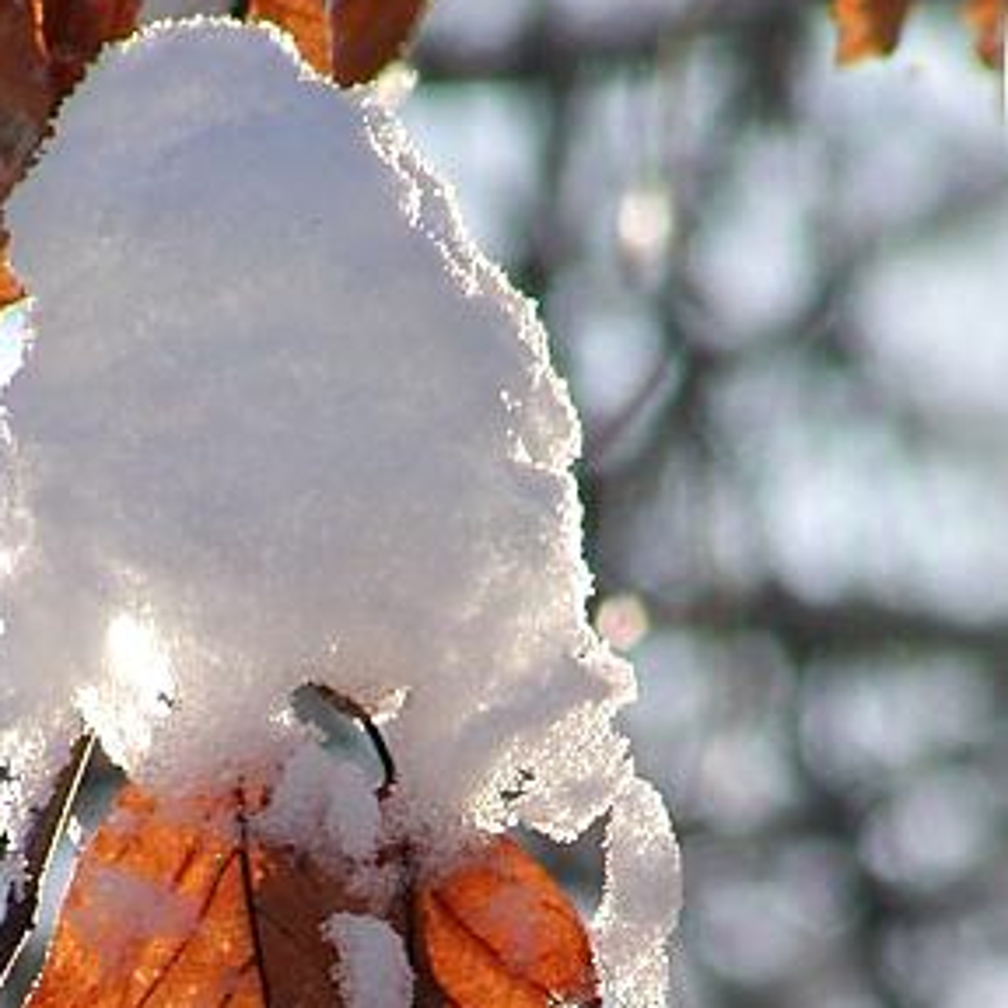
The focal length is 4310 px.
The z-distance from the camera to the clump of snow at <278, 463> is 14 inches.
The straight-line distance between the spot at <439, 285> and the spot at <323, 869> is 2 inches.
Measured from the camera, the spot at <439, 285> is 14 inches away.
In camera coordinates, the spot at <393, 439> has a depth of 14 inches.
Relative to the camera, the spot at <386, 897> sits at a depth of 14 inches.
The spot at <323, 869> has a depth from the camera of 14 inches.
